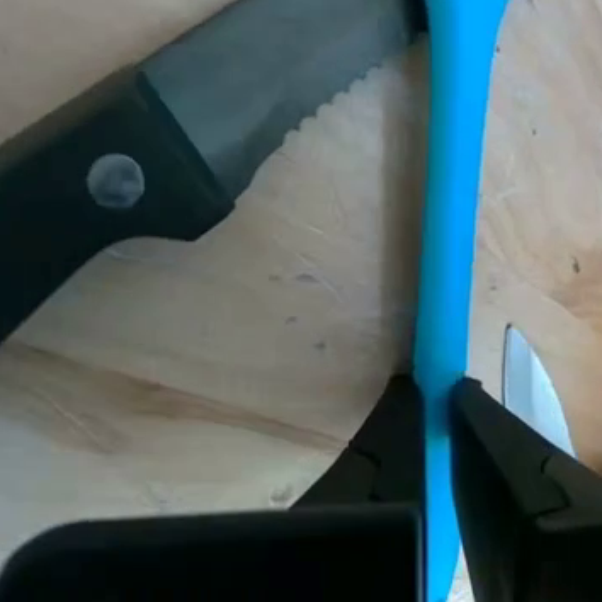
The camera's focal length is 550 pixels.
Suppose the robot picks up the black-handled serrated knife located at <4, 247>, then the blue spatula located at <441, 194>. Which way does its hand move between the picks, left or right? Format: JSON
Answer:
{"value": "right"}
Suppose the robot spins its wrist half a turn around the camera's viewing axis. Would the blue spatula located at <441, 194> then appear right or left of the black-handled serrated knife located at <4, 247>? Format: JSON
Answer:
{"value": "left"}
